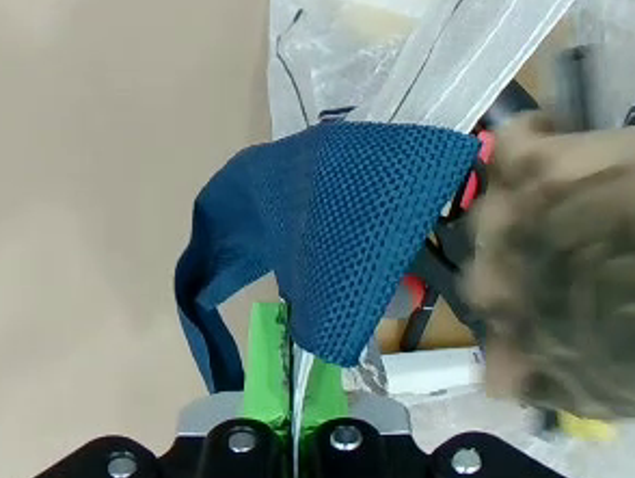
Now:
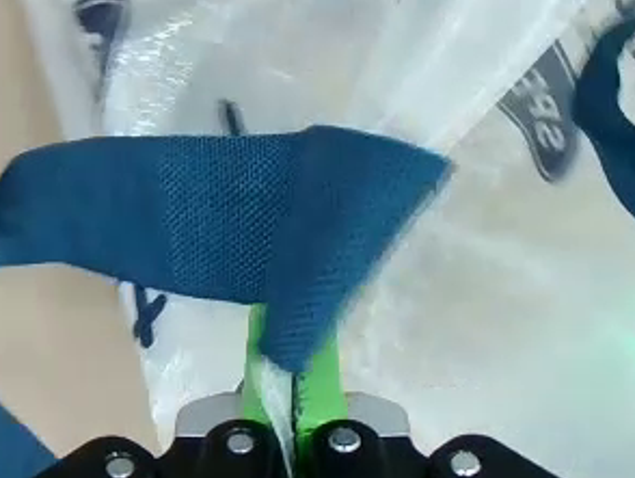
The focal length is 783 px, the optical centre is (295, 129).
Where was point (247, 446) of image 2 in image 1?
on the gripper
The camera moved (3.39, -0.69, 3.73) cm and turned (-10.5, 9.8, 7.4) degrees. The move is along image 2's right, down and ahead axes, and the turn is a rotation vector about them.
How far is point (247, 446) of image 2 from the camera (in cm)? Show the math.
In image 1: it moves with the camera, so can't triangulate
Depth by eye ≈ 10.2 cm
